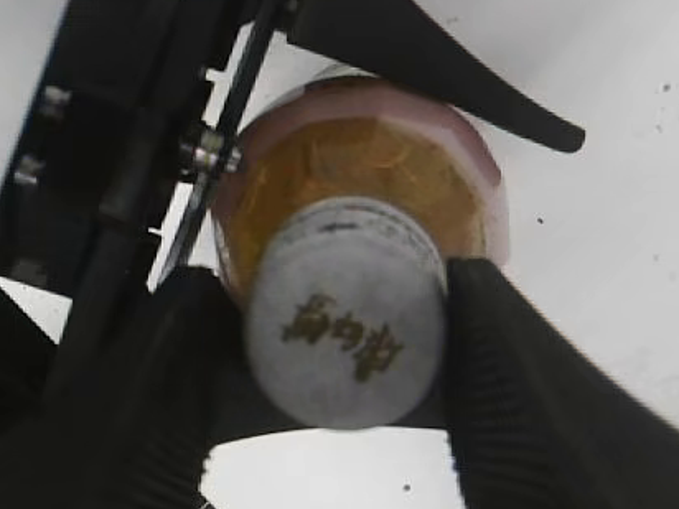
what correction lines the end effector up with the grey-white cap seen at (345, 318)? horizontal and vertical
[inches] Answer in a sentence.
=> You'd go 0.1 inches to the right and 0.3 inches up.
How far does the camera sit from the grey-white cap seen at (345, 318) in inches? Tell me briefly.
=> Looks like 4.3 inches.
